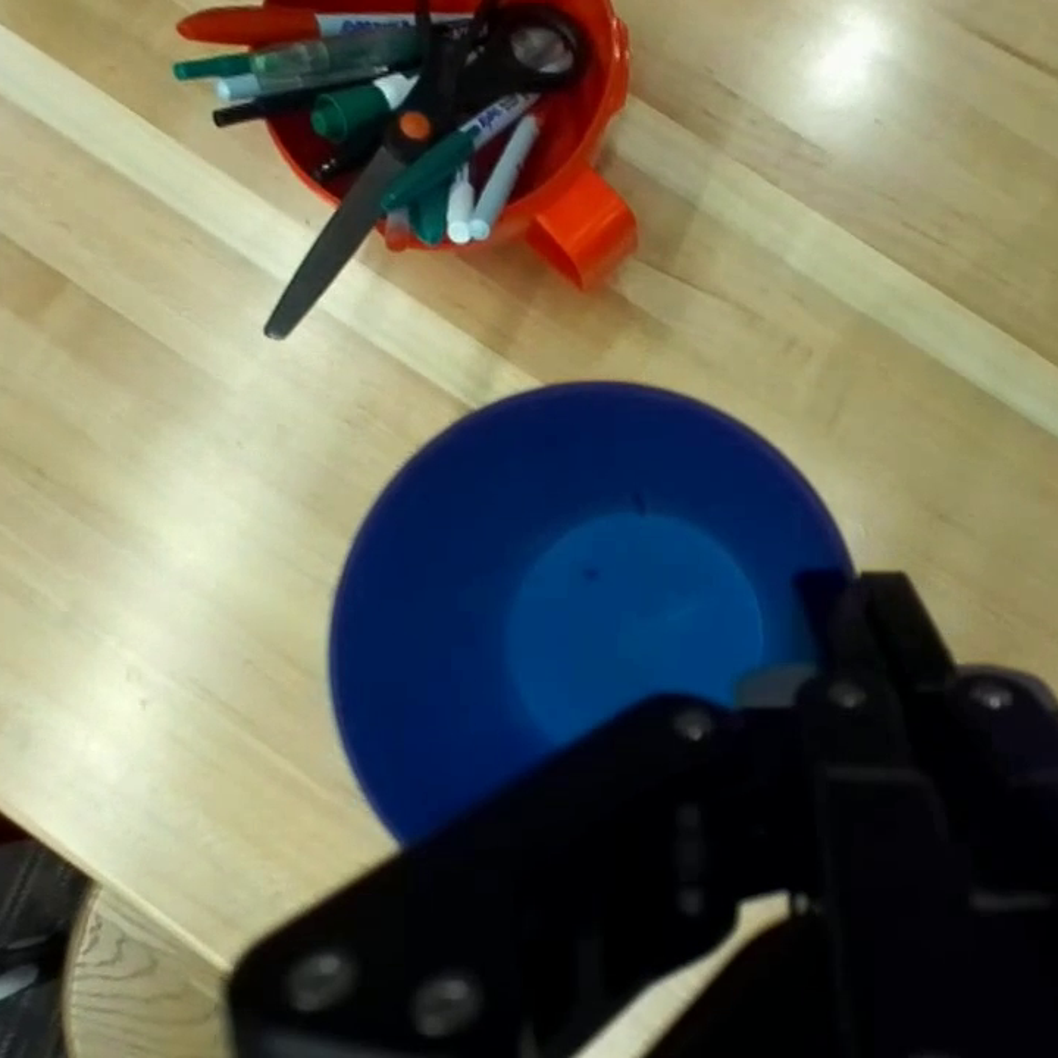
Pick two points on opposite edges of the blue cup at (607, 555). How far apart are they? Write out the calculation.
True size ≈ 7.9 cm
Opposite edges: (330, 675), (798, 473)
Size in pixels = √((798 - 330)² + (675 - 473)²) = 510 px
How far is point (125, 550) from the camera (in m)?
0.477
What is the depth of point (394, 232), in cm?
42.2
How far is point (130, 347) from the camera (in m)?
0.485
